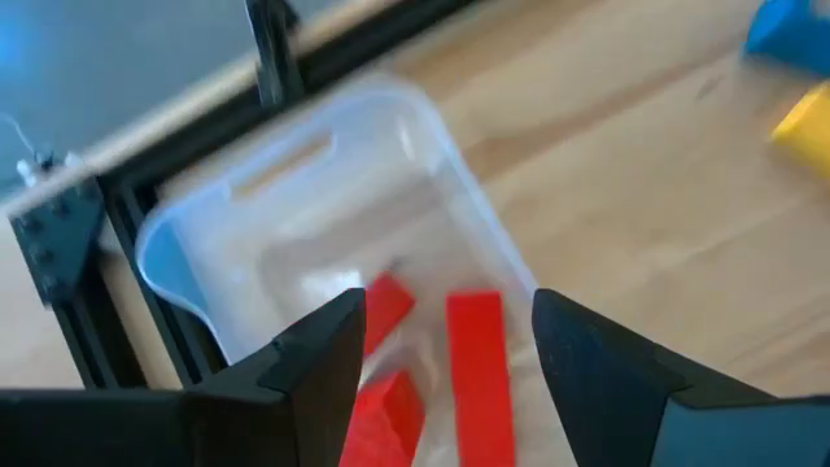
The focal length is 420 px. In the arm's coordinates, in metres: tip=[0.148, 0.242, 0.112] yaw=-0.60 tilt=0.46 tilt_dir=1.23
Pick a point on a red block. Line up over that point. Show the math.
Red block: pixel (474, 306)
Spot straight below the gripper: (465, 293)
Error right in the picture ≈ 0.005 m
Error up in the picture ≈ -0.007 m
Picture right, in the arm's axes = (cos(yaw), sin(yaw)) = (cos(-0.60), sin(-0.60)) = (0.825, -0.565)
Picture up, in the arm's axes = (-sin(yaw), cos(yaw)) = (0.565, 0.825)
Move = error right · picture right + error up · picture up = 0.005 · (0.825, -0.565) + (-0.007) · (0.565, 0.825) = (0.000, -0.009) m
Target = tip + move = (0.148, 0.242) + (0.000, -0.009) = (0.148, 0.233) m
Distance to move = √(0.000² + (-0.009)²) = 0.009 m
Lined up to begin with (within 0.02 m)? 0.009 < 0.02, so yes
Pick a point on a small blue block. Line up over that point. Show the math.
Small blue block: pixel (787, 38)
Spot straight below the gripper: (465, 293)
Error right in the picture ≈ 0.167 m
Error up in the picture ≈ 0.128 m
Picture right, in the arm's axes = (cos(yaw), sin(yaw)) = (cos(-0.60), sin(-0.60)) = (0.825, -0.565)
Picture up, in the arm's axes = (-sin(yaw), cos(yaw)) = (0.565, 0.825)
Move = error right · picture right + error up · picture up = 0.167 · (0.825, -0.565) + 0.128 · (0.565, 0.825) = (0.210, 0.011) m
Target = tip + move = (0.148, 0.242) + (0.210, 0.011) = (0.358, 0.253) m
Distance to move = √(0.210² + 0.011²) = 0.210 m
Lined up to begin with (within 0.02 m)? 0.210 ≥ 0.02, so no
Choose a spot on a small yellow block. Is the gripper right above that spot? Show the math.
Small yellow block: pixel (802, 131)
Spot straight below the gripper: (465, 293)
Error right in the picture ≈ 0.173 m
Error up in the picture ≈ 0.081 m
Picture right, in the arm's axes = (cos(yaw), sin(yaw)) = (cos(-0.60), sin(-0.60)) = (0.825, -0.565)
Picture up, in the arm's axes = (-sin(yaw), cos(yaw)) = (0.565, 0.825)
Move = error right · picture right + error up · picture up = 0.173 · (0.825, -0.565) + 0.081 · (0.565, 0.825) = (0.188, -0.031) m
Target = tip + move = (0.148, 0.242) + (0.188, -0.031) = (0.336, 0.211) m
Distance to move = √(0.188² + (-0.031)²) = 0.191 m
Lined up (within 0.02 m)? 0.191 ≥ 0.02, so no
